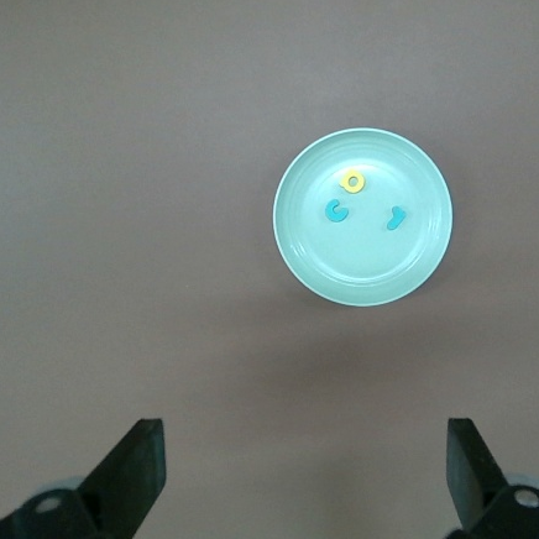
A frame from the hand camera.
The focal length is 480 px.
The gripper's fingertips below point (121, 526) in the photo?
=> No.
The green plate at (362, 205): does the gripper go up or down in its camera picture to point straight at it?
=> Up.
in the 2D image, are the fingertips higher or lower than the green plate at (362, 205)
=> Lower.
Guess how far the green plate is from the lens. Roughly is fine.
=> ~55 cm.
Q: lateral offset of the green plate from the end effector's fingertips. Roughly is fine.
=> 4 cm to the right.
